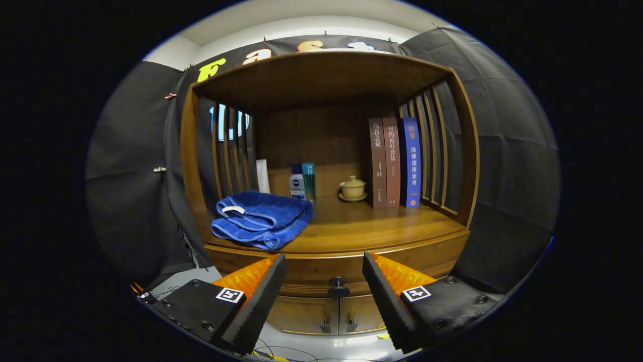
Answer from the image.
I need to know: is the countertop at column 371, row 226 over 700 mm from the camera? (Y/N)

N

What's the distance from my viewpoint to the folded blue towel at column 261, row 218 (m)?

The depth is 0.288 m.

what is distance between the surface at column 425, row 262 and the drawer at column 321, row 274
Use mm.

About 191 mm.

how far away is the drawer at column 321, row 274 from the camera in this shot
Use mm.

I'd say 240 mm.

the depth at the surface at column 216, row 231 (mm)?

The depth is 278 mm.

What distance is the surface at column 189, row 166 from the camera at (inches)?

Somewhere near 9.0 in.

